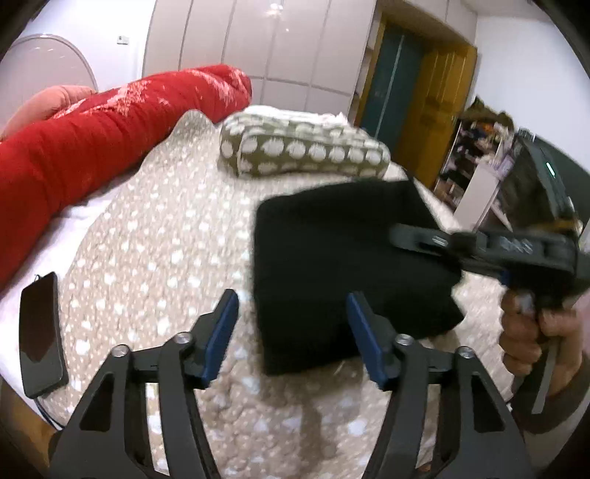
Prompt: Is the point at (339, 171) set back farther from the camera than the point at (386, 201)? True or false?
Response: True.

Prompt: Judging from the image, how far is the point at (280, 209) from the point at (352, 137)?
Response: 440 mm.

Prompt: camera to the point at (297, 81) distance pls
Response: 1726 mm.

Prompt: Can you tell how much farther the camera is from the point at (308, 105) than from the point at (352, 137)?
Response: 1363 mm.

